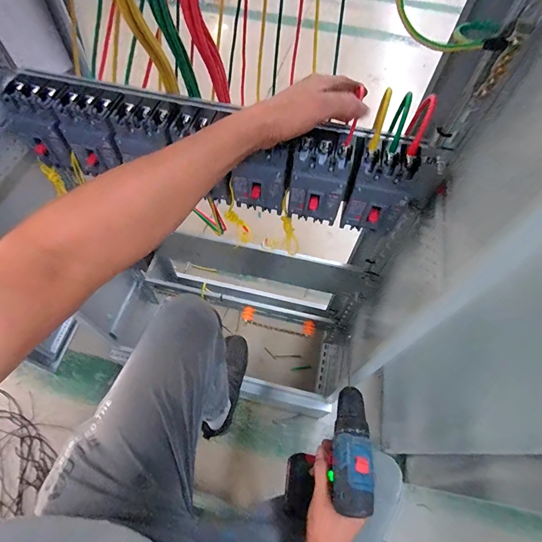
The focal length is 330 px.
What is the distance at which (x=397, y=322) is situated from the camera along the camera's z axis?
1.018 metres

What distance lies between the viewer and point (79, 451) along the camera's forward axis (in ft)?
1.554

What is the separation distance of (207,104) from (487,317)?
2.414 ft

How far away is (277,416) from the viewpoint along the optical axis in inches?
44.53

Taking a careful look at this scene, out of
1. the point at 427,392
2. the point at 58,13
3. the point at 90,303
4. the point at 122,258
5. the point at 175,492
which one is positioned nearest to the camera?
the point at 122,258

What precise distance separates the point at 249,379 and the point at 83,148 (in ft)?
2.419

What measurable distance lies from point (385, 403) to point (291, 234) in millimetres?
812

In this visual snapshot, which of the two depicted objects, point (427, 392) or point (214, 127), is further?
point (427, 392)

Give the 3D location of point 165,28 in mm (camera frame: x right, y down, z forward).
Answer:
(-118, -272, 370)

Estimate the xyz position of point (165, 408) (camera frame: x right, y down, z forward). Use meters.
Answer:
(-0.162, 0.210, 0.505)

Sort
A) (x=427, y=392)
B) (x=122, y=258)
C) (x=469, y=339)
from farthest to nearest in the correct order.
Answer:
(x=427, y=392) > (x=469, y=339) > (x=122, y=258)

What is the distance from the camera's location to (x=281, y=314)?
3.428 feet

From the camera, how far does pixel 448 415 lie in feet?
2.625

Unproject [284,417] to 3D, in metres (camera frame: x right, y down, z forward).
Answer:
(0.045, 0.499, 1.125)

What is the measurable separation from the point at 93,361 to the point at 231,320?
51.9 centimetres

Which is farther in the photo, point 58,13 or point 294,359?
point 294,359

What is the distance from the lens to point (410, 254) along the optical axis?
0.957 meters

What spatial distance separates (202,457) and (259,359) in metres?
0.371

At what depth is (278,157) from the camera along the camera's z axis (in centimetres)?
43.4

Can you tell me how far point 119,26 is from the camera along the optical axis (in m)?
0.482

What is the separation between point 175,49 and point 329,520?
0.615m

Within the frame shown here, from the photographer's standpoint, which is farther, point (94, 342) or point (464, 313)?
point (94, 342)

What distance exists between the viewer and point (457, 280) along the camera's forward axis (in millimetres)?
842
